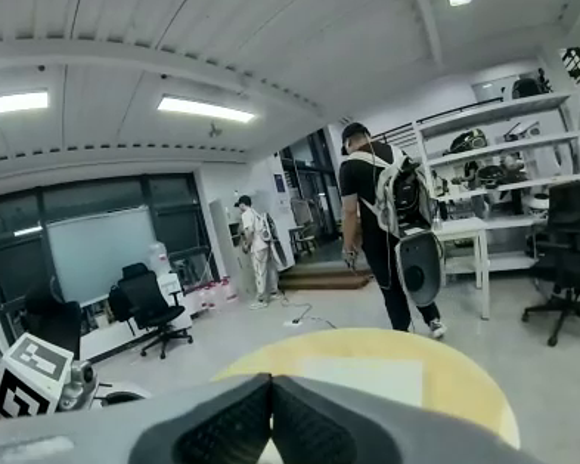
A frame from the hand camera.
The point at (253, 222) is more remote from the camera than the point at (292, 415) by 10.7 ft.
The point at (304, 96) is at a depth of 10.8 ft.
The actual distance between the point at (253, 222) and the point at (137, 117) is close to 7.1 ft.
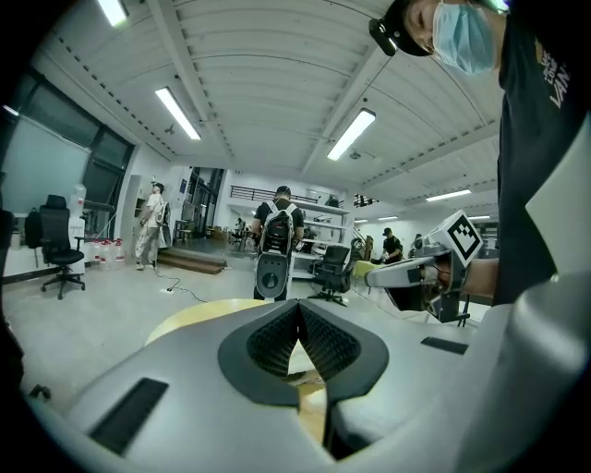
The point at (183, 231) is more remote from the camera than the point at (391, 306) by 4.8 ft.
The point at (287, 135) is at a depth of 7.9 ft.
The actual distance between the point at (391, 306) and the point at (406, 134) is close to 10.2 ft.
